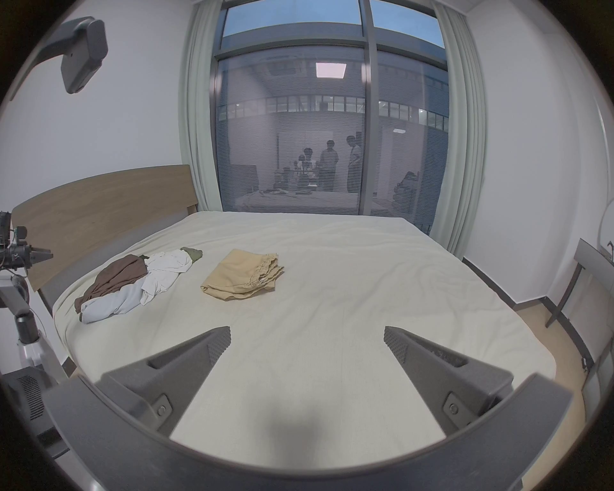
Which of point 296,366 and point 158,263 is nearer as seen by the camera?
point 296,366

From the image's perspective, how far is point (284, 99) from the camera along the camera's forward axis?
3.300ft

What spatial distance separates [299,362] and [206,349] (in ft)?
0.93

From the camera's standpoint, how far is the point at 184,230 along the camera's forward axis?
0.86 meters

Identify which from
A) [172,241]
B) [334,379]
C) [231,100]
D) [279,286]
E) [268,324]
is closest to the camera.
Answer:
[334,379]

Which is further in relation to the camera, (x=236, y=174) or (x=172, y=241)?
(x=236, y=174)

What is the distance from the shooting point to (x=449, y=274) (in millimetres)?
484

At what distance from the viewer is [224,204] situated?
1483 millimetres

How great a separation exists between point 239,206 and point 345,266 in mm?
1285

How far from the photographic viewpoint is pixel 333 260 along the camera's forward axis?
594 mm

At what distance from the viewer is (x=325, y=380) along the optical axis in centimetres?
24.9

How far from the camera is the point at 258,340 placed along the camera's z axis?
0.33 m

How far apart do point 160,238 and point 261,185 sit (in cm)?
89.5

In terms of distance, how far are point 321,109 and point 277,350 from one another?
1.43 metres

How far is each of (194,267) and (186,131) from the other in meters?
1.27

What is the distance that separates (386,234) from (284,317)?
0.62 metres

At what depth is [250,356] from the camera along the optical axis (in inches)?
11.40

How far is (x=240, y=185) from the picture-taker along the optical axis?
54.77 inches

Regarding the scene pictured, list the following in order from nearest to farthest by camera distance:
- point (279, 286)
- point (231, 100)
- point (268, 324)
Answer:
point (268, 324), point (279, 286), point (231, 100)

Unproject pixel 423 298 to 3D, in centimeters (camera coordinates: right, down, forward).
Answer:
(33.6, 14.9, 40.2)

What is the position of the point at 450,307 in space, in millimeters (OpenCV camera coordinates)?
(412, 172, 362)

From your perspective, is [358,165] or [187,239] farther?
[358,165]

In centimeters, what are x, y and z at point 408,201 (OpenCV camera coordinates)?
(80.3, -35.1, 114.5)
